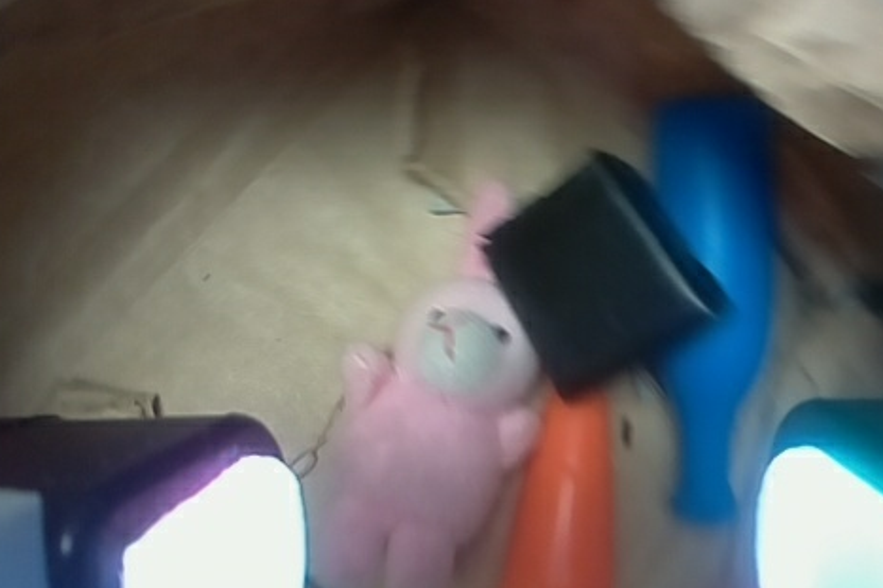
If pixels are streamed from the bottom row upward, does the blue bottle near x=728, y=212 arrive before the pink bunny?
No.
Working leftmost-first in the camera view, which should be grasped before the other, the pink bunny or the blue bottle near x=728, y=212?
The pink bunny.
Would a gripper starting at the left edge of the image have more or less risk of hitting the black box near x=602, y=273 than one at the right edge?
Less.
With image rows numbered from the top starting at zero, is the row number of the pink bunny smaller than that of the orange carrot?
Yes.
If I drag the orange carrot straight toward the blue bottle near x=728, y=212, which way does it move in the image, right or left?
Right.
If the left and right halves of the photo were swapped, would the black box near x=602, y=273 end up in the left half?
Yes.
